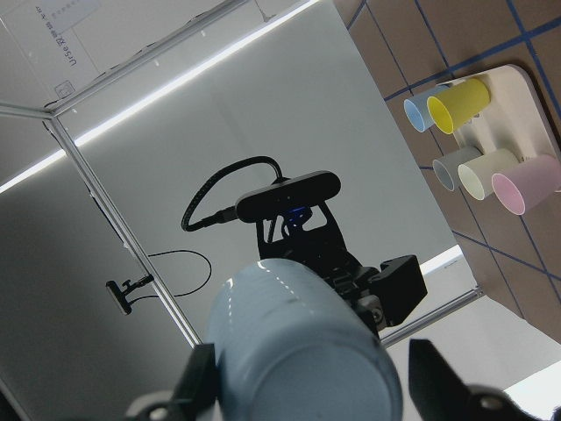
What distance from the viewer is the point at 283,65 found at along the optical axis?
2.170 meters

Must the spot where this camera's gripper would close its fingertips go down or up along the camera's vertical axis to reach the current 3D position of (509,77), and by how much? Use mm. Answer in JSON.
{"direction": "up", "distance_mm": 263}

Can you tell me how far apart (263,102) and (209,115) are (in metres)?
0.299

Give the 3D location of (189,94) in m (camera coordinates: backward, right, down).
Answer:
(-2.193, -0.498, -0.625)

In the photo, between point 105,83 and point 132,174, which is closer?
point 105,83

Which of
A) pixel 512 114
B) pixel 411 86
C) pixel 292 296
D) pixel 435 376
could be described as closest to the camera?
pixel 435 376

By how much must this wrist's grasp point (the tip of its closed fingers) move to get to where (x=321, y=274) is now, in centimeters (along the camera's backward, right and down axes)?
(-14.3, 1.7, -1.0)

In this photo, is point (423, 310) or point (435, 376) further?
point (423, 310)

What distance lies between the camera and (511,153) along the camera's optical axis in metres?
0.735

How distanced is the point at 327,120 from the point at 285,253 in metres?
1.975

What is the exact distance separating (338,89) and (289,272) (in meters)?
2.148

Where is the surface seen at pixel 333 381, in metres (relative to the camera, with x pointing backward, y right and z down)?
(-0.128, 0.016, 0.053)

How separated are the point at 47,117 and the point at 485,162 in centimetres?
120.7

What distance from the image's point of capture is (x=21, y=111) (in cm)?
111.5

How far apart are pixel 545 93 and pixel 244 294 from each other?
23.61 inches

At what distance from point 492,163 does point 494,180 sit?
8.4 cm

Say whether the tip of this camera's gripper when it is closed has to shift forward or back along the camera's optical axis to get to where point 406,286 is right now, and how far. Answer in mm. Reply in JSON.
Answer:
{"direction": "forward", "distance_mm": 91}

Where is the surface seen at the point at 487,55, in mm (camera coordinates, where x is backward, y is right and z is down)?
(-655, 331, -250)

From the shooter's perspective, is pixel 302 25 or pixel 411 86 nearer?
pixel 411 86

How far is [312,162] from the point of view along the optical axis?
2.266 meters

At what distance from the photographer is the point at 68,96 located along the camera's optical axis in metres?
1.238

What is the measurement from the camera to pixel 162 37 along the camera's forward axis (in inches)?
47.16

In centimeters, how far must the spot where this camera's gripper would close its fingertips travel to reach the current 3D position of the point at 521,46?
59.7

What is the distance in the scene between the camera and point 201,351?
0.142 metres

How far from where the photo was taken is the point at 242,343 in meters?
0.136

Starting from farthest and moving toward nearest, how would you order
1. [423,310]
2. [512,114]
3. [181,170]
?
[181,170], [423,310], [512,114]

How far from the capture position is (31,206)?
2.200 m
